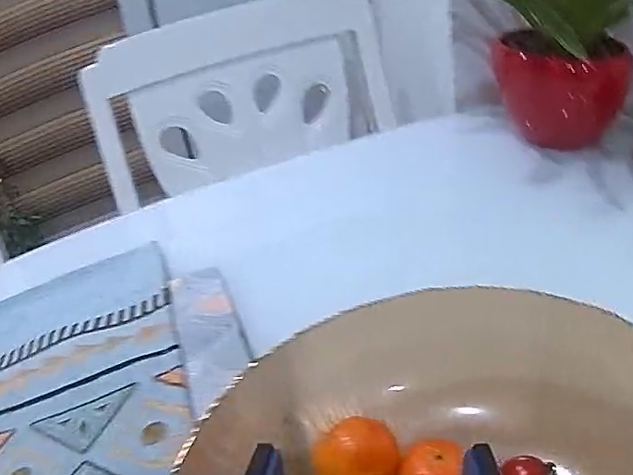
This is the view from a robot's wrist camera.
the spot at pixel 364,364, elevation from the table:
0.044 m.
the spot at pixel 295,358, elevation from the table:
0.059 m.
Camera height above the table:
0.267 m.
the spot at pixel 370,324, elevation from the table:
0.060 m.
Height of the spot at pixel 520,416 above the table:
0.017 m.
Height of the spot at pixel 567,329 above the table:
0.057 m.
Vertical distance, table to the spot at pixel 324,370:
0.048 m.
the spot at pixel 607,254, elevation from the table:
0.000 m.
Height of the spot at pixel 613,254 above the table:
0.000 m.
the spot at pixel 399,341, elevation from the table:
0.050 m.
